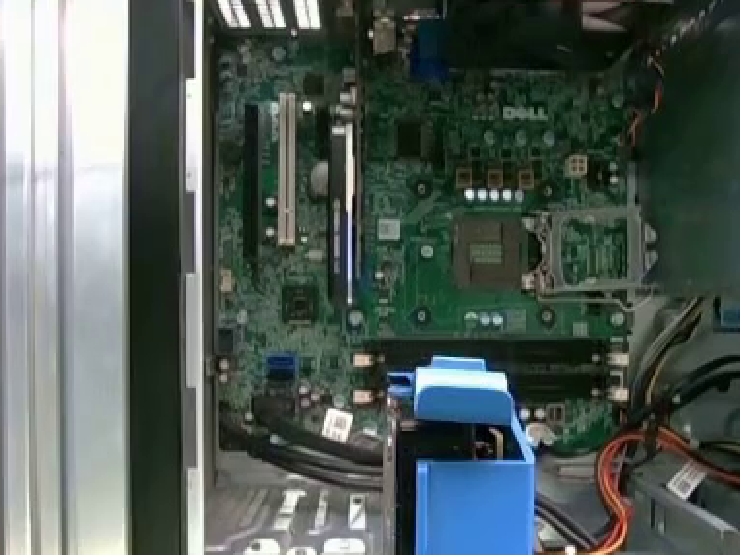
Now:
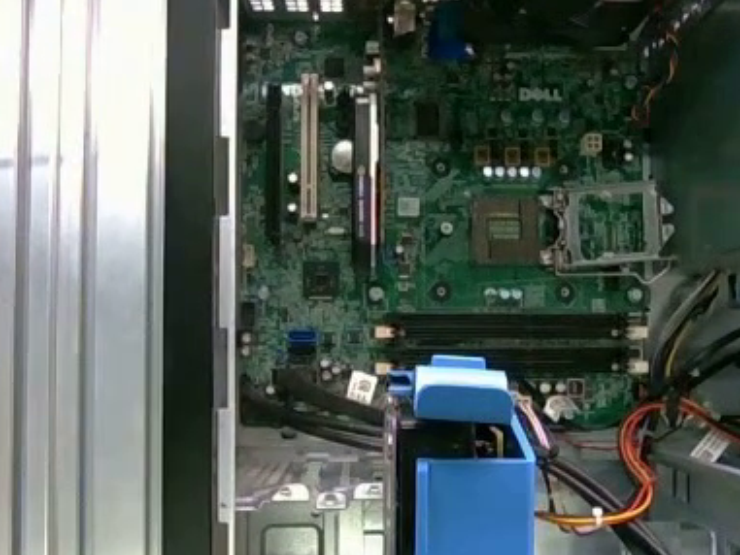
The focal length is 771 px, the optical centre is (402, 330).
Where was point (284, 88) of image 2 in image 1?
[261, 107]
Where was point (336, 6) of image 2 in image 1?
[315, 23]
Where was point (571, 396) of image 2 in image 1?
[551, 423]
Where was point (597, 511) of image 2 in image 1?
[570, 549]
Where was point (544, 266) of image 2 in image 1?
[526, 291]
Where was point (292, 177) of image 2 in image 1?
[270, 200]
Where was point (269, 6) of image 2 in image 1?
[244, 23]
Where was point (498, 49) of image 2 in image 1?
[480, 70]
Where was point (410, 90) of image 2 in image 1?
[391, 108]
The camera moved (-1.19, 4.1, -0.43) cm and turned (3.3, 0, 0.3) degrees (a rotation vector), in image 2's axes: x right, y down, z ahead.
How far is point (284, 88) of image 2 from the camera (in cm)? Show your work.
Same point in image 1: (261, 107)
Lens distortion: small
Without the rotation = (261, 107) rotated by (-3.3, 0, -0.3) degrees = (262, 155)
Parallax in y = 155 - 88 = 67 px
Pixels from centre = 155 - 330 = -175 px
Depth = (focal length × move down - pixels from centre × move ahead) / parallax = (771 × 4.1 - (-175) × (-0.43)) / 67 = (3161.1 - 75.25) / 67 = 3085.85 / 67 = 46.1 cm
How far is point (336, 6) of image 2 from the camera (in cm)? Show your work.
Same point in image 1: (315, 23)
Lens distortion: small
Without the rotation = (315, 23) rotated by (-3.3, 0, -0.3) degrees = (315, 74)
Parallax in y = 74 - 6 = 68 px
Pixels from centre = 74 - 330 = -256 px
Depth = (focal length × move down - pixels from centre × move ahead) / parallax = (771 × 4.1 - (-256) × (-0.43)) / 68 = (3161.1 - 110.08) / 68 = 3051.02 / 68 = 44.9 cm
